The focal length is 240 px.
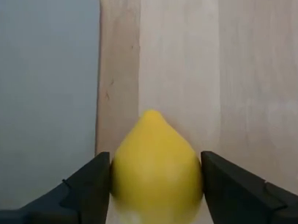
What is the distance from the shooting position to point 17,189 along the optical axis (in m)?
0.09

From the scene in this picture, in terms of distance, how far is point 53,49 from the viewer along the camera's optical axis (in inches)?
4.25

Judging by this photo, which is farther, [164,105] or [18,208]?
[164,105]

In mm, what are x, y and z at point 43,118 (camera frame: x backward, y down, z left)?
(-101, 3, 46)

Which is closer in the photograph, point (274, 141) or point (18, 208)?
point (18, 208)

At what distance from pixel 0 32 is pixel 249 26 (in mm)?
111

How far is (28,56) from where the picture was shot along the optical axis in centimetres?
9.4

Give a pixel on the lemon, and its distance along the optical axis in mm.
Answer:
(155,176), 87 mm

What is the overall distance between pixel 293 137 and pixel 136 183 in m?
0.07

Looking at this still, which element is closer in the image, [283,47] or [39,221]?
[39,221]

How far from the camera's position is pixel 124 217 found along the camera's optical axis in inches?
3.59

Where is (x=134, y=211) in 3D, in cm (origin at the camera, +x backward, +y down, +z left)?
(-8.7, 3.8, 0.6)

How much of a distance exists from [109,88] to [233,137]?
74 mm

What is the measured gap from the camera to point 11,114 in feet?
0.28

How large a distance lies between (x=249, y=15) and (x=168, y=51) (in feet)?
0.14

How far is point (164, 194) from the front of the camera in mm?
86

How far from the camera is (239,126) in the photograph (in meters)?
0.12

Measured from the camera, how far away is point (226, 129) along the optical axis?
11.8cm
